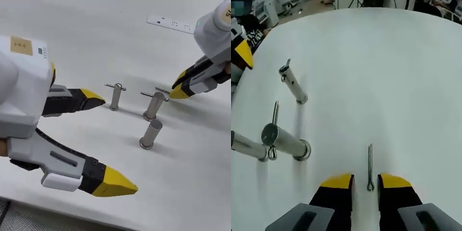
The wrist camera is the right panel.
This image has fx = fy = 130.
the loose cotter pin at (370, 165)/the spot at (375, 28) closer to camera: The loose cotter pin at (370, 165)
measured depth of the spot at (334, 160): 5 inches
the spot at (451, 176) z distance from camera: 4 inches
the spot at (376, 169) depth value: 5 inches
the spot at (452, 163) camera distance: 5 inches
